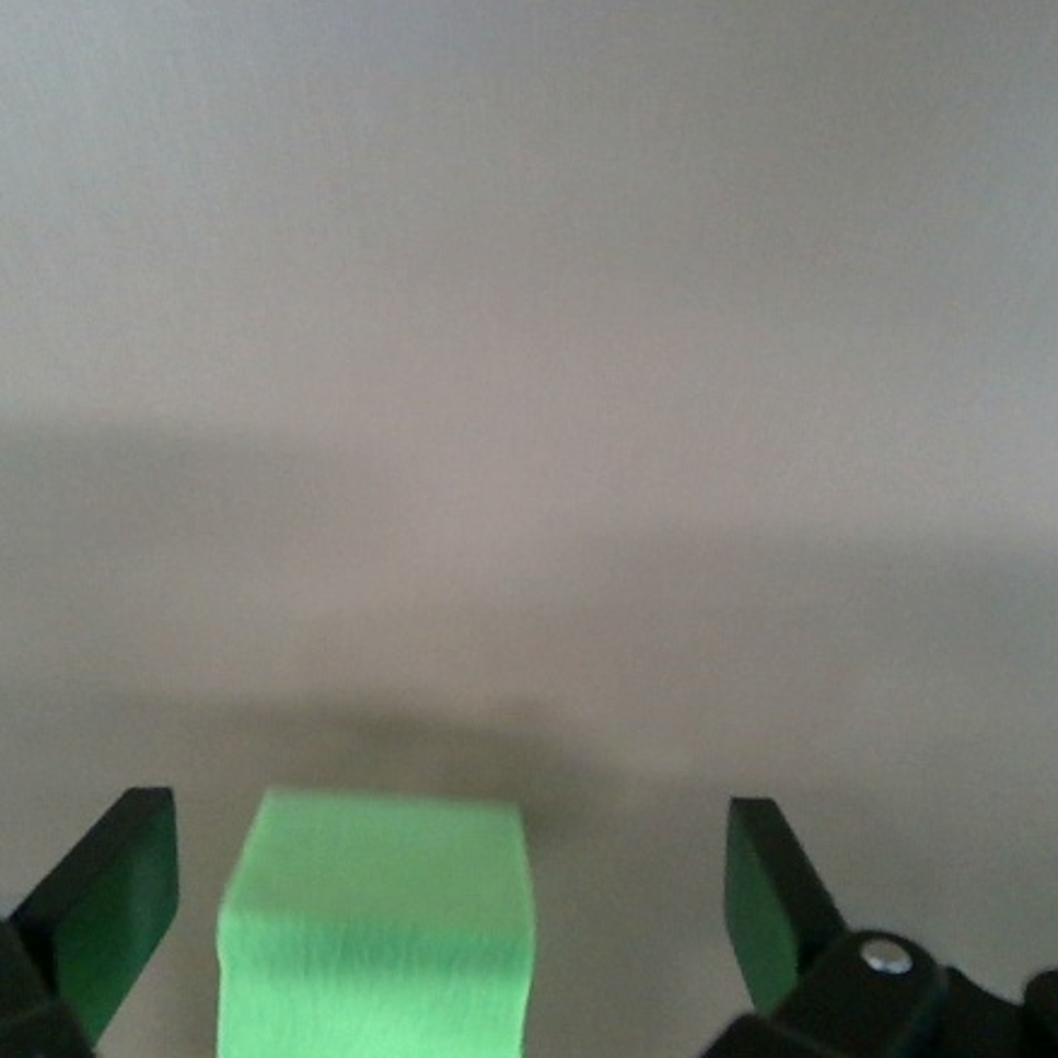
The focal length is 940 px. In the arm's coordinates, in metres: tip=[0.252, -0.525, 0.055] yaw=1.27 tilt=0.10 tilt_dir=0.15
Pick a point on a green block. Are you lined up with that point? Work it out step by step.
Green block: pixel (378, 916)
Going straight down, the gripper lands at: (458, 705)
Offset right in the image ≈ -0.012 m
Offset up in the image ≈ -0.007 m
Image right, in the arm's axes = (cos(yaw), sin(yaw)) = (cos(1.27), sin(1.27)) = (0.296, 0.955)
Image up, in the arm's axes = (-sin(yaw), cos(yaw)) = (-0.955, 0.296)
Move = offset right × image right + offset up × image up = -0.012 × (0.296, 0.955) + (-0.007) × (-0.955, 0.296) = (0.003, -0.014) m
New position = tip + move = (0.252, -0.525) + (0.003, -0.014) = (0.255, -0.539) m
Length of the move = √(0.003² + (-0.014)²) = 0.014 m
Lined up (within 0.02 m)? 0.014 < 0.02, so yes
